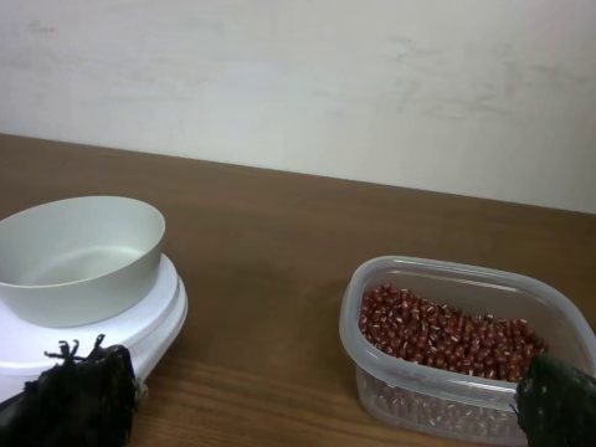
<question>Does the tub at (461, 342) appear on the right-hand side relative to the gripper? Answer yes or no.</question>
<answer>Yes.</answer>
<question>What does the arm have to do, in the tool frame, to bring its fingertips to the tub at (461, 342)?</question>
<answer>Right by 88 mm, down by 120 mm and forward by 148 mm.</answer>
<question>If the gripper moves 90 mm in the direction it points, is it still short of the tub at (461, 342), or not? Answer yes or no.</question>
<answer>Yes.</answer>
